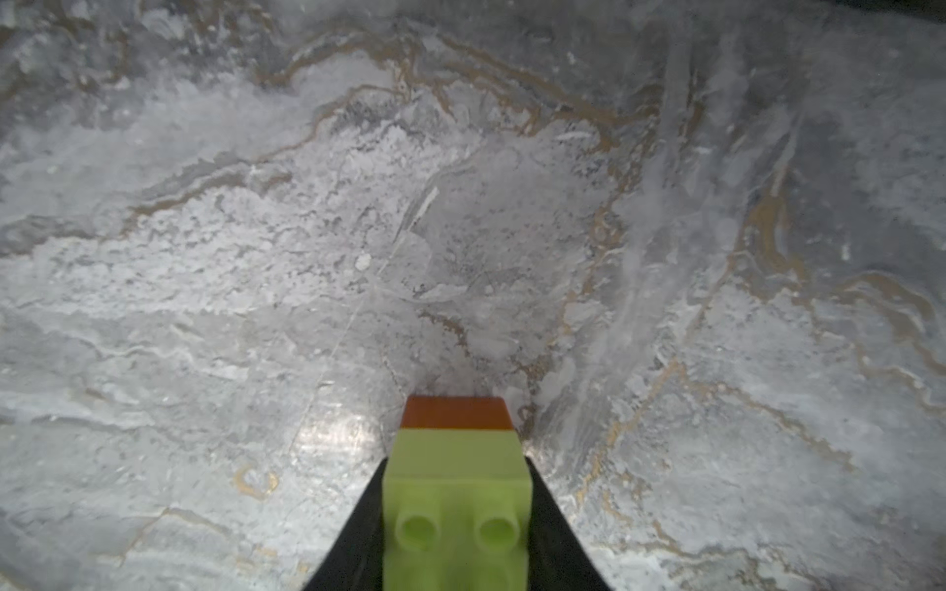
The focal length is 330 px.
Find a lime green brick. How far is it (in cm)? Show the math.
Pixel: (428, 501)
Edge pixels: (383, 509), (530, 509)
Apparent size = 530 − 383 = 147 px
Actual size ≈ 3.2 cm
Distance from the camera = focal length × actual size / apparent size = 330 × 3.2 / 147 = 7.2 cm
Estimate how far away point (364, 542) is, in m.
0.065
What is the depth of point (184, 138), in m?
0.083
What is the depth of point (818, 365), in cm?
9.9
